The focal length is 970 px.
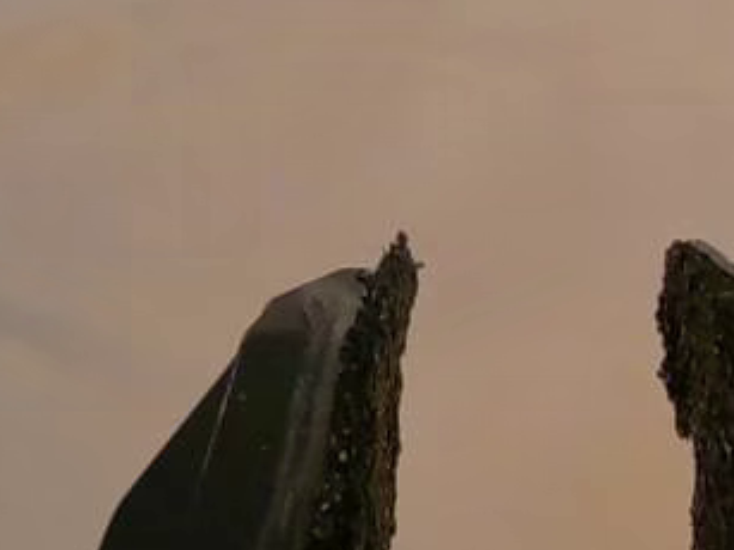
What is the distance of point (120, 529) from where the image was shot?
0.07 meters

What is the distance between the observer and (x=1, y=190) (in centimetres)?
27.7

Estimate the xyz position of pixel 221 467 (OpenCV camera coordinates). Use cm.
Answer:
(-1.0, 1.3, 6.9)

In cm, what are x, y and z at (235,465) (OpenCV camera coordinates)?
(-0.9, 1.3, 6.9)

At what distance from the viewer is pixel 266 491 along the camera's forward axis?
6.6cm

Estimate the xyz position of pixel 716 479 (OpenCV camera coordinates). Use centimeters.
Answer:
(3.2, 1.8, 8.7)

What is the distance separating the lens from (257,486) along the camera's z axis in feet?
0.22

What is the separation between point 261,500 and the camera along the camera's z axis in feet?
0.21

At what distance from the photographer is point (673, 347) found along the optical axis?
10.6 centimetres

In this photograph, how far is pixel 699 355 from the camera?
94mm

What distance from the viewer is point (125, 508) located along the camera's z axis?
69 millimetres

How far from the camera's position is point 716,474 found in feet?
0.29
